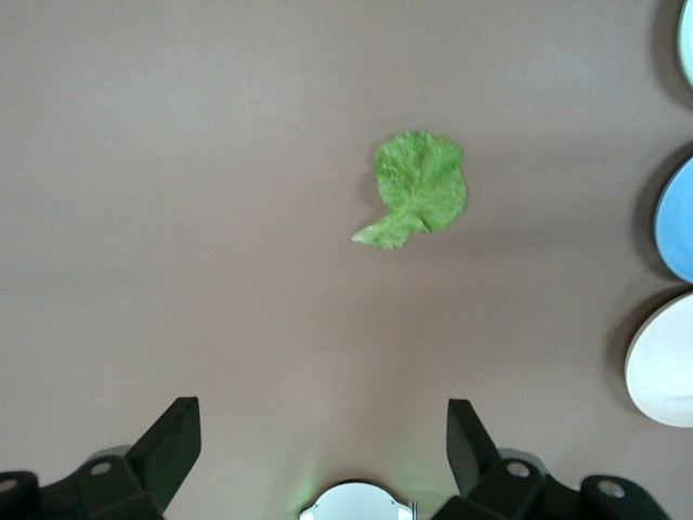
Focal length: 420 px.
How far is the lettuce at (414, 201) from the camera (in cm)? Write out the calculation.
True size ≈ 14.1 cm
Edges: (401, 246), (434, 137)
Size in the image = √((434 - 401)² + (246 - 137)²) = 114 px
Depth = focal length × true size / size in the image = 420 × 14.1 / 114 = 51.9 cm
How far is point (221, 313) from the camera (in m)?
0.584
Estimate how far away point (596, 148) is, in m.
0.516
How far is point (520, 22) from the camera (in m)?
0.471
